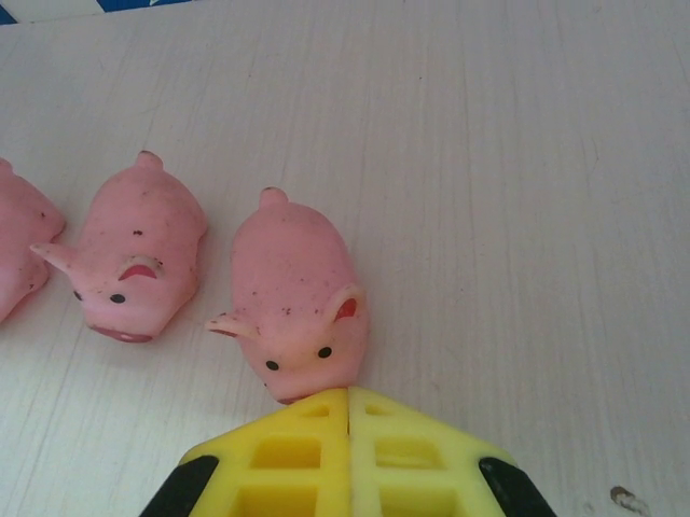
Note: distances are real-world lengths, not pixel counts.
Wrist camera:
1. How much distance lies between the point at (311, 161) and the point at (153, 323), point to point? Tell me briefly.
6.6 cm or so.
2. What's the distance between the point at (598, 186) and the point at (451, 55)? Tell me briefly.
approx 6.6 cm
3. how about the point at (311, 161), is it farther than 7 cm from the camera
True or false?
true
